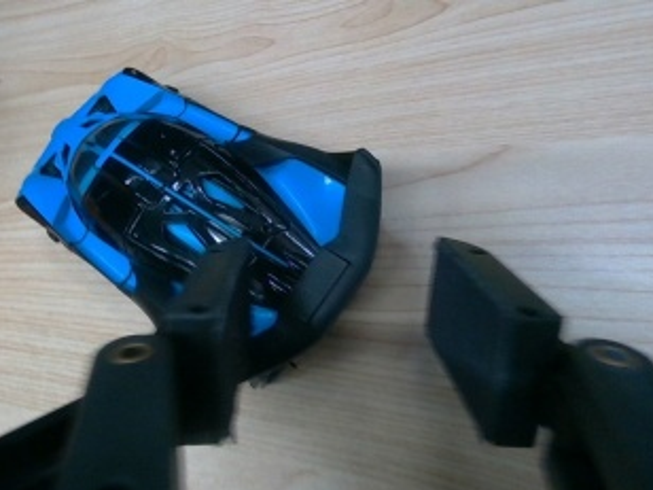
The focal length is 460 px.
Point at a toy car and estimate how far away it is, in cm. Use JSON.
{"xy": [157, 181], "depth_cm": 12.5}
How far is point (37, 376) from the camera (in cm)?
16.2
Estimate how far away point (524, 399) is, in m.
0.07
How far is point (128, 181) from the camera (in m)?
0.13
